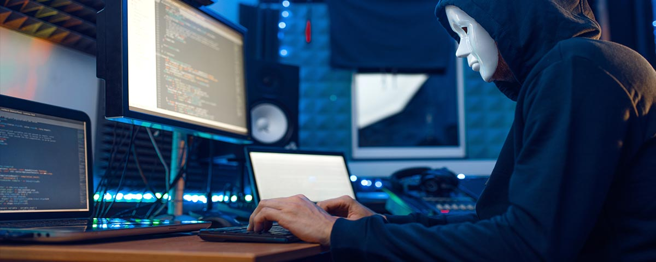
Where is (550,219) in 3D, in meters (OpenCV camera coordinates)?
(0.30, 0.12, 0.69)

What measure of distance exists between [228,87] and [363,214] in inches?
26.0

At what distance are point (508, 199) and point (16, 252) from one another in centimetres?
70

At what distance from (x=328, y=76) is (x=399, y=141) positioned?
23.4 inches

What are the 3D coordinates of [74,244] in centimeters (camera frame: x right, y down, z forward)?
(-32, 14, 65)

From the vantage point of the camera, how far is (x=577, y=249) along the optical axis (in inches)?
28.0

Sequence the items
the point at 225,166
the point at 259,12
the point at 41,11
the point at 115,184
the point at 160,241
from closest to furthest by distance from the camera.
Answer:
the point at 160,241
the point at 41,11
the point at 115,184
the point at 225,166
the point at 259,12

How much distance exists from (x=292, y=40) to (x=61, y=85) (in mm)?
1859

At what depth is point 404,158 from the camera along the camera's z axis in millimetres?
3062

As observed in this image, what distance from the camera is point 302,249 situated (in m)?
0.69

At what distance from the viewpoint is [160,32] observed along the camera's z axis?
1.22 m

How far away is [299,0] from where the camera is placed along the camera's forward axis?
316 cm

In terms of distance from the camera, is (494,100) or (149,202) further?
(494,100)

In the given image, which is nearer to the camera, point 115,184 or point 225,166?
point 115,184

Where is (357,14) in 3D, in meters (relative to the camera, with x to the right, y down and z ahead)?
(0.18, -0.70, 3.10)

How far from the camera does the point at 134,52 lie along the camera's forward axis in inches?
43.7

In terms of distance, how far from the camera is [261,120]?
203 cm

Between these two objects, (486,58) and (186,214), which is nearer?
(486,58)

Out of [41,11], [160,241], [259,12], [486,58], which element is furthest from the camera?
[259,12]

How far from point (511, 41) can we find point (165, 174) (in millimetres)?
1065

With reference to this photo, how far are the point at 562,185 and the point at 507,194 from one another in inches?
9.6

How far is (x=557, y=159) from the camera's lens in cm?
70

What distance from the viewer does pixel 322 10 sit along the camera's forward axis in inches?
124
